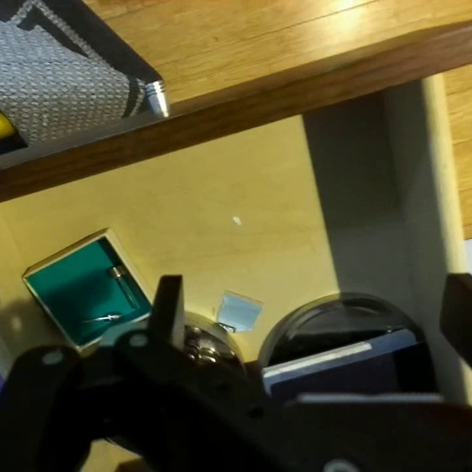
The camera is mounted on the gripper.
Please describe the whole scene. A pale wooden drawer is open, with a green-lined box, a small pale blue square and some dark and shiny round items inside. A grey textured item lies on the wood at the upper left. Dark gripper parts cover much of the bottom of the view.
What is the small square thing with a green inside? An open box
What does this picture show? It shows a view down into an open wooden drawer holding a few small items, with a dark gripper in front of the camera.
What is the Euclidean distance between the green-lined box at (82, 289) and the object at (351, 321) (centimetres)? Roughly is fine. Return JSON. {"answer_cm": 21}
Need depth of the object at (351, 321) from the camera. Give it in centimetres. Roughly is fine. Return JSON. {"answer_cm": 38}
